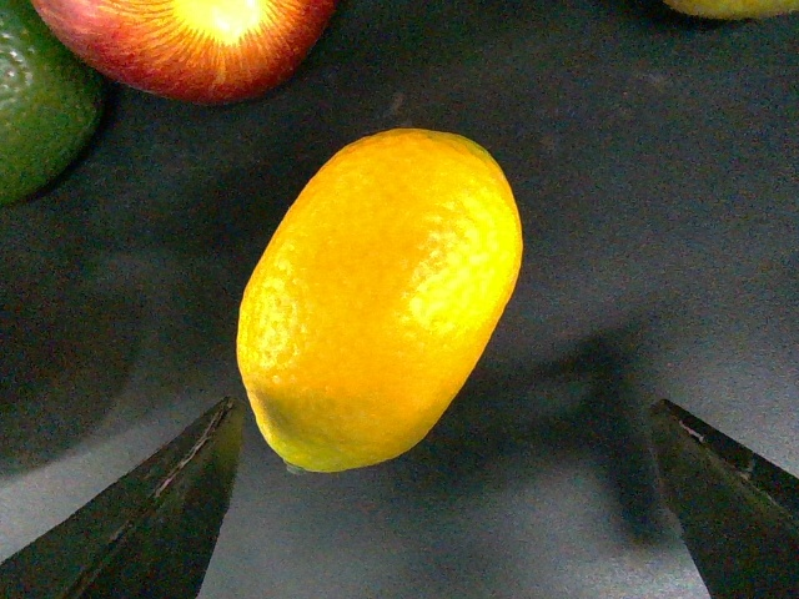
Prompt: Were the black shelf deck moved across to the gripper's other side, would it appear left of the gripper in the image?
A: no
B: yes
Response: B: yes

Prompt: Would a leftward sideways sweep of the gripper, in the camera's view, be the direction that could clip the black shelf deck?
A: no
B: yes
Response: A: no

Prompt: Suppose scene points in front of the lens get negative z values. Which object's z is the maximum of the two, the black shelf deck or the lemon?
A: the lemon
B: the black shelf deck
Response: A: the lemon

Prompt: If you cropped inward from the left edge of this photo, which would be cut off first, the lemon or the red apple?
A: the lemon
B: the red apple
Response: B: the red apple

Prompt: Suppose a depth sensor's output is colored so far things are bright and near things are dark. Which of the black shelf deck or the lemon shows up brighter?
A: the lemon
B: the black shelf deck
Response: B: the black shelf deck

Prompt: Suppose the robot spins its wrist half a turn around the camera's viewing axis. Would the lemon then appear right or left of the green fruit at (38, 112)?
A: right
B: left
Response: B: left

